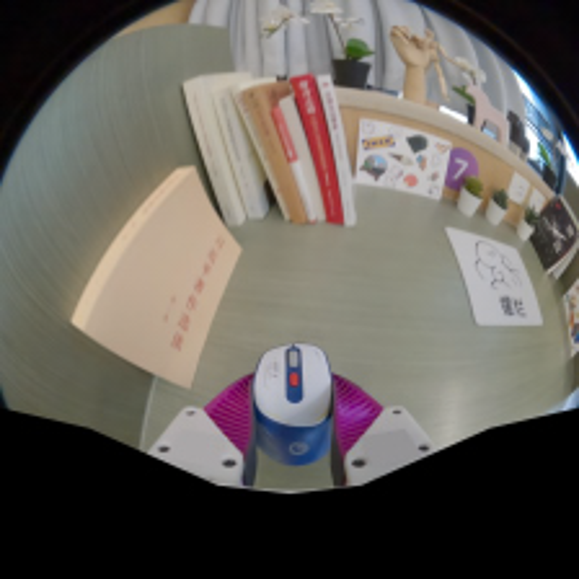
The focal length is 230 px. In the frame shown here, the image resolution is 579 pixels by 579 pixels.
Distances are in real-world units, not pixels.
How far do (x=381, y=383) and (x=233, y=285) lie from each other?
22.1 cm

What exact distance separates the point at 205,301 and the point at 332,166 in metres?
0.24

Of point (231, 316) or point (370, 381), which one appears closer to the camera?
point (370, 381)

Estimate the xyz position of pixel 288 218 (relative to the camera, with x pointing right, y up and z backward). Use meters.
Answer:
(-0.003, 0.114, -0.357)

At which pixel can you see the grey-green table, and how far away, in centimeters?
[389, 311], 26.3 centimeters

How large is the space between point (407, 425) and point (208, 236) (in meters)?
0.28

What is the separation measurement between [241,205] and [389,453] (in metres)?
0.37

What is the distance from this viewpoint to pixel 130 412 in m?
0.17

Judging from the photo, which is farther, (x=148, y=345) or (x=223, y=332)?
(x=223, y=332)

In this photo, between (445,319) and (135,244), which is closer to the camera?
(135,244)

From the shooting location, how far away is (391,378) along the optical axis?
0.22 metres

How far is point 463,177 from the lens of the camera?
0.35 metres

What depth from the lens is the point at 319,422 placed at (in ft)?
0.34

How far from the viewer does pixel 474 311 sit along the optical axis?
24.7 centimetres

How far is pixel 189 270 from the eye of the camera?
0.23 meters

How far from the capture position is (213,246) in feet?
0.91

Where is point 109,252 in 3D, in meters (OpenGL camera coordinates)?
(-0.158, 0.032, -0.148)

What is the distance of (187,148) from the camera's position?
0.23 metres
